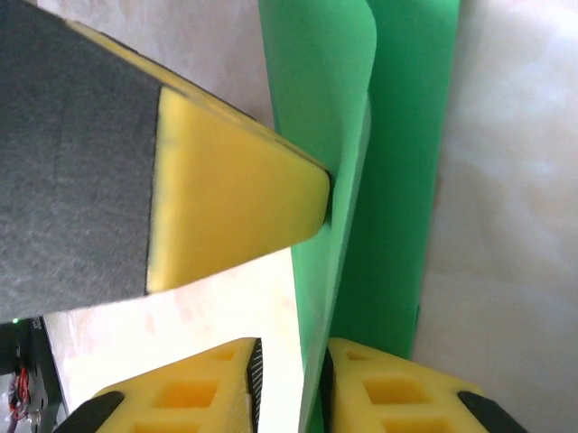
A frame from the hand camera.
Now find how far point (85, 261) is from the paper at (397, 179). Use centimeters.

about 6.7cm

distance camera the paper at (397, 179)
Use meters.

about 0.084m

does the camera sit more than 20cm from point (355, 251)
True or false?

false

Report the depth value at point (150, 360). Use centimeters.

about 18.0cm

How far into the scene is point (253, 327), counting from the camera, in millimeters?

about 125mm

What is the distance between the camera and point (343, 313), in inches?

about 3.7in

